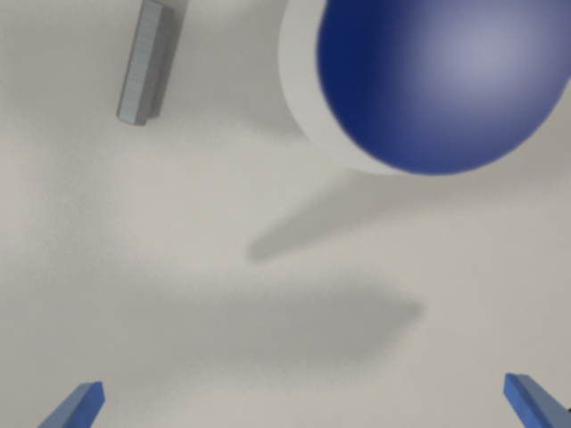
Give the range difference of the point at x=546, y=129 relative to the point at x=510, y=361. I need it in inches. Approx. -1.0 inches
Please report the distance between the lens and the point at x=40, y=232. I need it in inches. Approx. 6.5 inches
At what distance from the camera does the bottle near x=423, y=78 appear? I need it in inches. Approx. 2.2 inches
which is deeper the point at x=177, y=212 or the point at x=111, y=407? The point at x=111, y=407
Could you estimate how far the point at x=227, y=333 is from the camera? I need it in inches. Approx. 6.8 inches
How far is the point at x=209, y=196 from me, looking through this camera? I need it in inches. Approx. 6.2 inches
